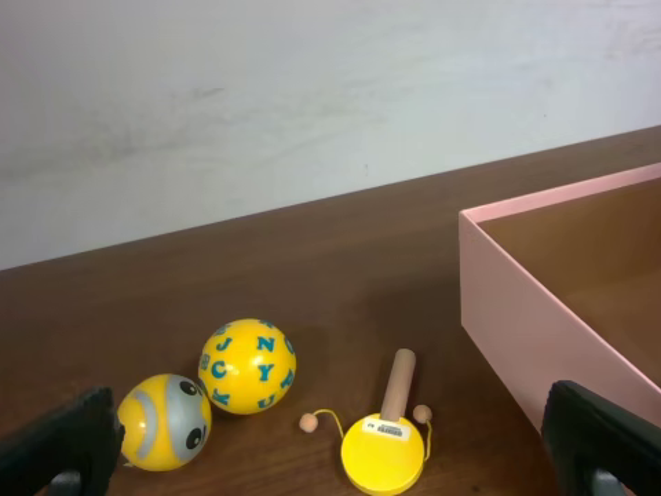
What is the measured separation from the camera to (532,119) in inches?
24.63

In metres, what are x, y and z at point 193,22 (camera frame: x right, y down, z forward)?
(-0.153, -0.252, 0.500)

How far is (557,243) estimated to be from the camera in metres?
0.335

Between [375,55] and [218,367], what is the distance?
0.430 metres

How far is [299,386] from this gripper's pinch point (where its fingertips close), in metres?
0.248

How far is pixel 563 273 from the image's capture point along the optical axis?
0.352 metres

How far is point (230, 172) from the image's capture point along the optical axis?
1.923ft

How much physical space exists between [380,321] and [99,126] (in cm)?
40.8

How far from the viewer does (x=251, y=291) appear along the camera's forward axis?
1.488 feet

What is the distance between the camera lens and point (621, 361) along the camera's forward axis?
0.589 ft

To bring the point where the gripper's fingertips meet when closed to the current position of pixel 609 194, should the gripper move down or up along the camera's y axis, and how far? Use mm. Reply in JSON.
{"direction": "up", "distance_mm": 73}

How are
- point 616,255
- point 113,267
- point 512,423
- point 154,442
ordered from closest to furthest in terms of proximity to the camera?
point 154,442
point 512,423
point 616,255
point 113,267

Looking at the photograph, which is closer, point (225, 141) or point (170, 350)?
point (170, 350)

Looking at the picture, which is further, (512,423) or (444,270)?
(444,270)

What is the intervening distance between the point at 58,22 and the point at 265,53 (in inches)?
8.66

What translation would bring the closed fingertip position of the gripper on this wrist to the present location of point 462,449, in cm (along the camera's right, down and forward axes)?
(7.9, 8.7, 17.1)

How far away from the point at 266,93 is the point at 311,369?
1.162ft

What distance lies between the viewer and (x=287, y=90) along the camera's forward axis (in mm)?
550

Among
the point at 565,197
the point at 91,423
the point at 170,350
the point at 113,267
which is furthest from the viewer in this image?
the point at 113,267

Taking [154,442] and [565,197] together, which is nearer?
[154,442]

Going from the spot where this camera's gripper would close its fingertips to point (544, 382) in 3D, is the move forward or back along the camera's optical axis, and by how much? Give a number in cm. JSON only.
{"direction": "forward", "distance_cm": 14.8}

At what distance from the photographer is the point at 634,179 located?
0.321 m

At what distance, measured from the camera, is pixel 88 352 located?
16.16 inches

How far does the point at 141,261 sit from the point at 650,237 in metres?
0.528

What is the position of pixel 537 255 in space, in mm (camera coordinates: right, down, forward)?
(157, 6, 336)

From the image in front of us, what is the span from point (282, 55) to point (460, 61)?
0.747ft

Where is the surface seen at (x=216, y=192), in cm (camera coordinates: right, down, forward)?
(-15.0, -7.4, 59.5)
